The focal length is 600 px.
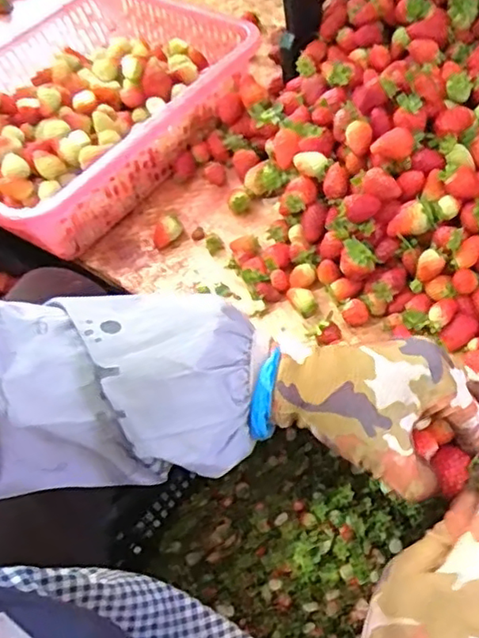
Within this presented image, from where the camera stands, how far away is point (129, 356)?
0.31 metres

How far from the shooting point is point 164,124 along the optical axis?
64.3 centimetres

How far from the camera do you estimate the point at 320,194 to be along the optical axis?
57.8cm

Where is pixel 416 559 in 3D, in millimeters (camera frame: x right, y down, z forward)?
(92, 126, 292)

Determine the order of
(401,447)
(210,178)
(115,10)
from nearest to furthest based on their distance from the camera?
(401,447) < (210,178) < (115,10)

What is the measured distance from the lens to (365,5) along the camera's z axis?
2.201ft

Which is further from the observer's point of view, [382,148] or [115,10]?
[115,10]

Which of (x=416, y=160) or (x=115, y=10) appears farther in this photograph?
(x=115, y=10)

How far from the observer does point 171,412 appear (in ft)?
1.00

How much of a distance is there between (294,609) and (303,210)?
42.4 centimetres

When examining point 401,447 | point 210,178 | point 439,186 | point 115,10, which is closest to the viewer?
point 401,447

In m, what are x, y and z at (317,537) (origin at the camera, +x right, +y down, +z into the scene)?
(0.090, 0.249, 0.656)

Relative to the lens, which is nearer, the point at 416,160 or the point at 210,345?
the point at 210,345

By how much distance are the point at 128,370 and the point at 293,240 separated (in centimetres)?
32.9

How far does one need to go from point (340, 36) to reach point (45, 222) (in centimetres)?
37.0

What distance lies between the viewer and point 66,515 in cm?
65.2

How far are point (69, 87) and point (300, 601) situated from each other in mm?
619

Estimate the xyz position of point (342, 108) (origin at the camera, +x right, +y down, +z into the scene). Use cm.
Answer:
(10.9, -20.9, 61.6)

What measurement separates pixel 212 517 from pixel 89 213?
38.7 centimetres

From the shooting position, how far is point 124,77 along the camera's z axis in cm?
72.7

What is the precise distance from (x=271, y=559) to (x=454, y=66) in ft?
1.83

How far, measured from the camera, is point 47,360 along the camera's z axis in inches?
12.58

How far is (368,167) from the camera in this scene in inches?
21.97
